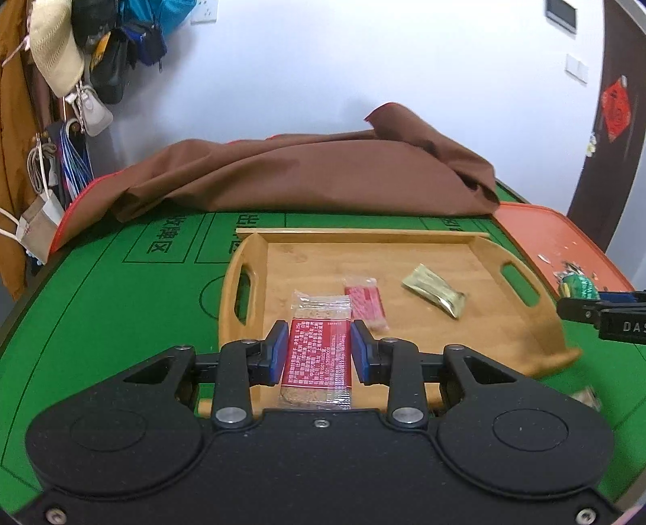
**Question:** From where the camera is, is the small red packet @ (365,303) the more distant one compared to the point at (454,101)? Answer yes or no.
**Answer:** no

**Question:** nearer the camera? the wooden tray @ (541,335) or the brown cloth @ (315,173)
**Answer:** wooden tray

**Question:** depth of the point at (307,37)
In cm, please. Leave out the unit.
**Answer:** 76.1

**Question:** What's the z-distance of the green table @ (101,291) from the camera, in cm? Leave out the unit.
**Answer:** 30.4

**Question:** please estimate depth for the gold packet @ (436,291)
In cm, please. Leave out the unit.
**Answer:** 31.7

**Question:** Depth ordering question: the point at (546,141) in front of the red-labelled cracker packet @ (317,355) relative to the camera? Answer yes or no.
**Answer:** no

